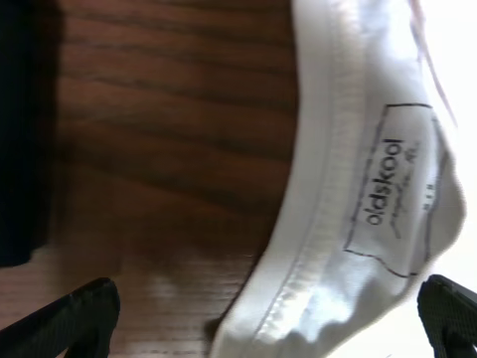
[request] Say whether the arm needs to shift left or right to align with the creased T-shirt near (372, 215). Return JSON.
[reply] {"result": "right"}
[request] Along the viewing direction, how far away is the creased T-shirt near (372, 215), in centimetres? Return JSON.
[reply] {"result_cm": 12.1}
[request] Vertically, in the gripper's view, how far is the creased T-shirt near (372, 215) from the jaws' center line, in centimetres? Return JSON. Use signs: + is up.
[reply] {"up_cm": 0.7}
